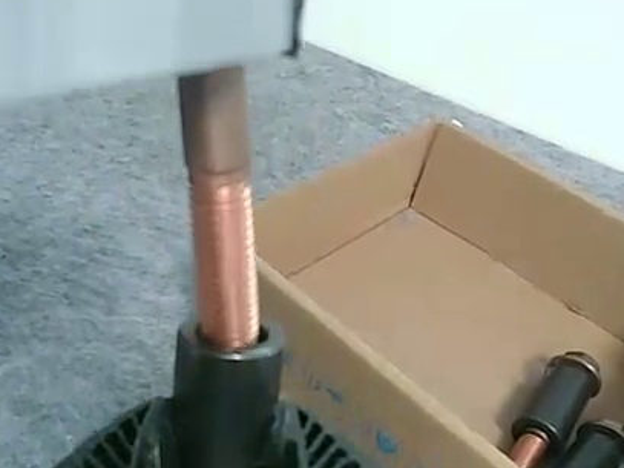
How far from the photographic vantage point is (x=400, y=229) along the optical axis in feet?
1.158

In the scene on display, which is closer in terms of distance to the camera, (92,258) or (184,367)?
(184,367)

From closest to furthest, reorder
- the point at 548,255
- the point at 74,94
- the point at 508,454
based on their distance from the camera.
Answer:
the point at 508,454 → the point at 548,255 → the point at 74,94

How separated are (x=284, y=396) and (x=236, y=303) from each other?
147 mm

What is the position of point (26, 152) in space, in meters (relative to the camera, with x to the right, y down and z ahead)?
(-0.147, -0.042, 0.351)

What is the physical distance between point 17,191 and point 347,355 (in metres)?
0.197

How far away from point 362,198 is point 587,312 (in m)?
0.114

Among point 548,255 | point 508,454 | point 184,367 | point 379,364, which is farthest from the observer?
point 548,255

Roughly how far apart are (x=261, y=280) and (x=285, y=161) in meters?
0.173

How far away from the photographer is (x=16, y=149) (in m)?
0.352

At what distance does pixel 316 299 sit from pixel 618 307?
13.2 centimetres

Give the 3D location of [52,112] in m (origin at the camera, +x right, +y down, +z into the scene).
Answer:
(-0.146, -0.068, 0.387)

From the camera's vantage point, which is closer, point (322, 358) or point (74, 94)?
point (322, 358)

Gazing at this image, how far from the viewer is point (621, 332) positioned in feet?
1.030

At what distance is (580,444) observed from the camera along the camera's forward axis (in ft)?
0.802

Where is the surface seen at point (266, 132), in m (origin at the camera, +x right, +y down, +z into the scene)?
(-0.028, -0.060, 0.416)

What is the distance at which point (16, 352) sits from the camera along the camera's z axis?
24.8 cm

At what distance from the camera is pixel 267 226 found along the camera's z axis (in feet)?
0.886

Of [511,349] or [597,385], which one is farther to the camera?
[511,349]

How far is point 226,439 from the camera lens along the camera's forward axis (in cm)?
11.2

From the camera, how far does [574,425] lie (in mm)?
255

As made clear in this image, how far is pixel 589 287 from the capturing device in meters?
0.317

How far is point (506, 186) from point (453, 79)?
0.583 feet
